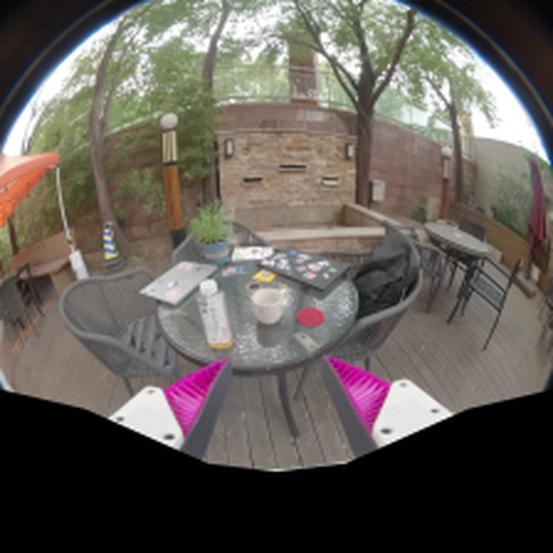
Of point x=230, y=112 and point x=349, y=213, the more distant from the viewpoint is point x=349, y=213.
From the viewpoint of this photo, point x=386, y=329 is 0.75 m away.
Looking through the camera, point x=95, y=253 is about 2.83 m away.
Looking through the camera, point x=314, y=114 is about 2.83 m away.
The picture puts point x=285, y=178 at a depth of 3.35 m.
Point x=171, y=159 has a depth from the camera of 2.18 m.
The Euclidean distance from point x=285, y=178 to point x=171, y=159 measures 1.87 m.
